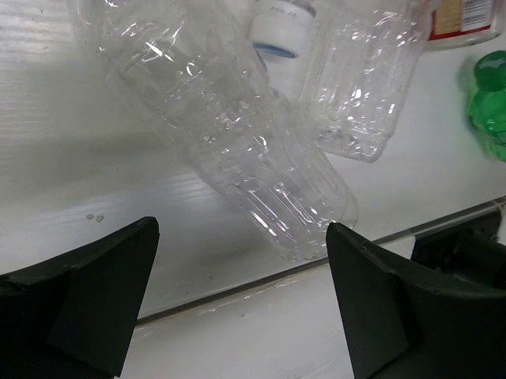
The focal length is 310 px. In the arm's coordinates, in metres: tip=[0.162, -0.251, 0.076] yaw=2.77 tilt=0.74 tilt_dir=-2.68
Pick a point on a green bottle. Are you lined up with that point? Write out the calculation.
Green bottle: at (487, 86)
Where the gripper would land, going straight down: (192, 187)
Offset right in the image ≈ 0.279 m
Offset up in the image ≈ 0.060 m
Image right, in the arm's axes = (cos(yaw), sin(yaw)) = (cos(2.77), sin(2.77)) = (-0.932, 0.363)
Image up, in the arm's axes = (-sin(yaw), cos(yaw)) = (-0.363, -0.932)
Move = offset right × image right + offset up × image up = 0.279 × (-0.932, 0.363) + 0.060 × (-0.363, -0.932) = (-0.282, 0.045) m
Target = tip + move = (0.162, -0.251) + (-0.282, 0.045) = (-0.120, -0.206) m
Distance to move = √((-0.282)² + 0.045²) = 0.286 m
Lined up (within 0.02 m)? 0.286 ≥ 0.02, so no
